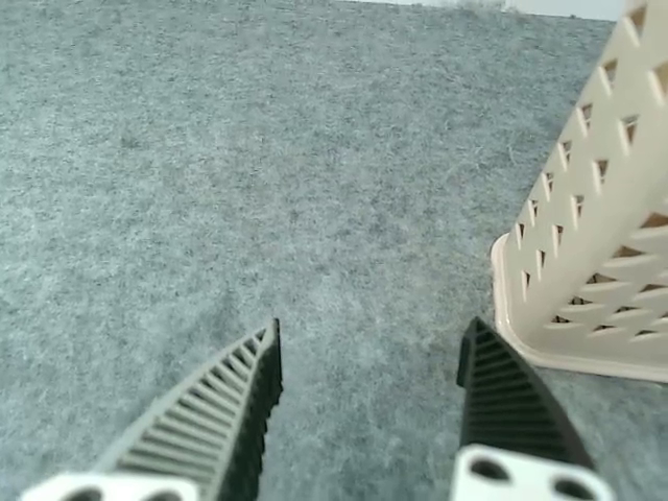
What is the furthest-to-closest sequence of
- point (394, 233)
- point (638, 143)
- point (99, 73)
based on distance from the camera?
point (99, 73) > point (394, 233) > point (638, 143)

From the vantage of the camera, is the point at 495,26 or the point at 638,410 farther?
the point at 495,26

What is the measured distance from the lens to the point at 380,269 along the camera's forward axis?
0.758 feet

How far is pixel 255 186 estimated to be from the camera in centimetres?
26.3

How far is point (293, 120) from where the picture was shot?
29.7cm

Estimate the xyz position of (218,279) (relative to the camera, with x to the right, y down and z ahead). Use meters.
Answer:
(-0.055, 0.013, 0.227)

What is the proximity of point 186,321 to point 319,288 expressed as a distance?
6.3 cm

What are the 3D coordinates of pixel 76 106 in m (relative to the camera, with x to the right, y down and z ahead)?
(-0.163, -0.092, 0.301)

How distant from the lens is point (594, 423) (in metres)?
0.190

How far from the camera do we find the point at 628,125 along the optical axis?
0.441 feet

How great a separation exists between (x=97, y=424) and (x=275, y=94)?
0.722ft

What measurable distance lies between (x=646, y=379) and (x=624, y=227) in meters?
0.100

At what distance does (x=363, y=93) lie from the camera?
315 millimetres

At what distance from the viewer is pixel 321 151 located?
0.919 ft

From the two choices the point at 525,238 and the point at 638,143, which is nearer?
the point at 638,143

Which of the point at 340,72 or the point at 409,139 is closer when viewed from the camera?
the point at 409,139

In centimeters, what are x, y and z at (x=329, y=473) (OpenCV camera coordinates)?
(-0.1, 8.3, 17.8)

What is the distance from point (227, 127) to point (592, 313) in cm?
22.3

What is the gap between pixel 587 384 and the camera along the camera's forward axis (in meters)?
0.200

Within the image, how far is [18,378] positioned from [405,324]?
0.167 meters

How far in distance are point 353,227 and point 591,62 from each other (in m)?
0.236

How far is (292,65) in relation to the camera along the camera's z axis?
1.091 ft

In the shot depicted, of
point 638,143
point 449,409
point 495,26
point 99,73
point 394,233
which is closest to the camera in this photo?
point 638,143
